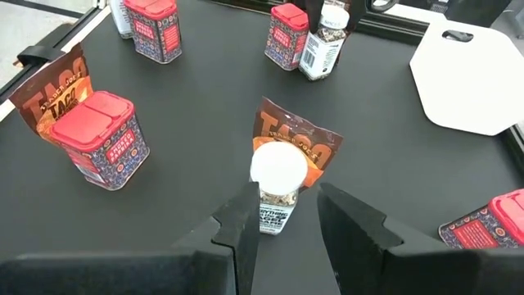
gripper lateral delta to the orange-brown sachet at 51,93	Left by 0.198 m.
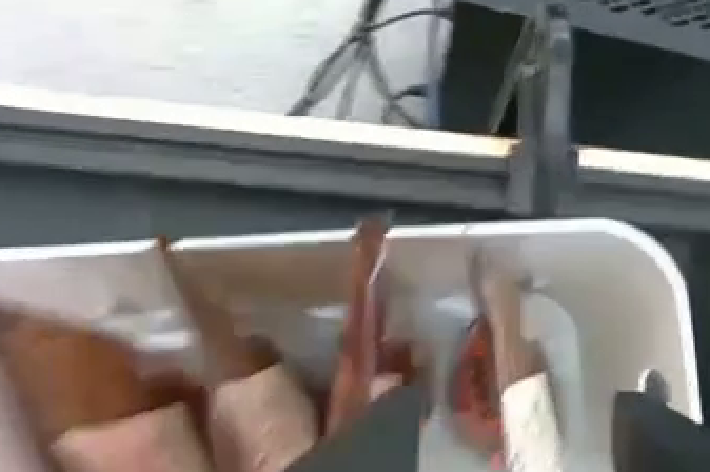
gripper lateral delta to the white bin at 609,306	Right by 0.037 m.
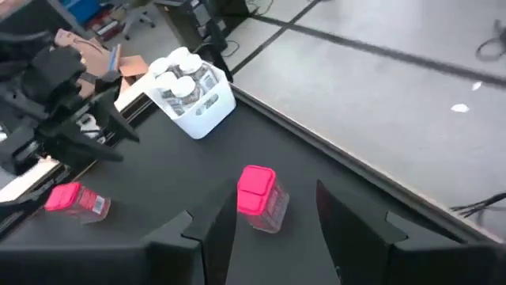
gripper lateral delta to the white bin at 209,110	Left by 0.101 m.
